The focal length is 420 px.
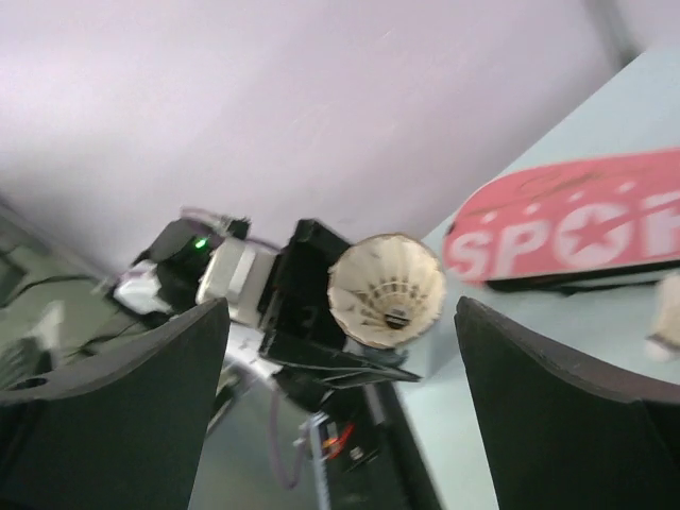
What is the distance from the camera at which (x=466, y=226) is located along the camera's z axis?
2.348 ft

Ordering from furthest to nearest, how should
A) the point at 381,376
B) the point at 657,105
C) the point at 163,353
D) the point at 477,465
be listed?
the point at 657,105
the point at 477,465
the point at 381,376
the point at 163,353

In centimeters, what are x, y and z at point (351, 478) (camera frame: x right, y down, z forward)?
(0.9, 30.5, 57.0)

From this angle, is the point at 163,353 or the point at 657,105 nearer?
the point at 163,353

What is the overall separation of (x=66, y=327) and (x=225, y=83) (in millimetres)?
580

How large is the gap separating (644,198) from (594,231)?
2.77 inches

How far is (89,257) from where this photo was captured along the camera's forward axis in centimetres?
79.9

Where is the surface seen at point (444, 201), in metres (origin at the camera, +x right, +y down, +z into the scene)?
(0.208, -0.117, 0.865)

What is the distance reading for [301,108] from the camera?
73.8 centimetres

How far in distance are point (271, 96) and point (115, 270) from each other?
0.461 m

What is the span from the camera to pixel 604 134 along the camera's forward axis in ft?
2.199

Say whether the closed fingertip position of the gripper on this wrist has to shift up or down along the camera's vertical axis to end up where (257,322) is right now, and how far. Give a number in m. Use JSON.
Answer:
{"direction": "down", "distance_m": 0.033}

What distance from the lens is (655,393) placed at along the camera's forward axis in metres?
0.066

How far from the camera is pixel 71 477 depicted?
0.066 m

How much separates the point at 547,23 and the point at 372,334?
77.0 centimetres

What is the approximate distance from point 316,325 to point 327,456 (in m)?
0.367

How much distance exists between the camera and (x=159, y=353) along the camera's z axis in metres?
0.094

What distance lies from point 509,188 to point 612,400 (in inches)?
27.73

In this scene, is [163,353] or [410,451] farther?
[410,451]

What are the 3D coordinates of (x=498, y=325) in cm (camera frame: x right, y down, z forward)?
(4.2, 1.8, 11.2)

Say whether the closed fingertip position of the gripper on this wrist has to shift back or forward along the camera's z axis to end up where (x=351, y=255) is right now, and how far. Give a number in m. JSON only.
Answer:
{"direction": "forward", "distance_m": 0.095}

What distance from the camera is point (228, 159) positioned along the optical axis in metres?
0.758

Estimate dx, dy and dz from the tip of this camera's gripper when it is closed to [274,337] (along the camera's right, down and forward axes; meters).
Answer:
(-0.050, 0.041, 0.152)

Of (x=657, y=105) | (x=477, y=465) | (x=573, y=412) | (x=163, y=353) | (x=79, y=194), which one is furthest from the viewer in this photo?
(x=79, y=194)

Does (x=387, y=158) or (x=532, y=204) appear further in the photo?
(x=387, y=158)

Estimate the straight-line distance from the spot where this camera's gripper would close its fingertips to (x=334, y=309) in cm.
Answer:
8.6

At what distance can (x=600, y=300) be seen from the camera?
19.44 inches
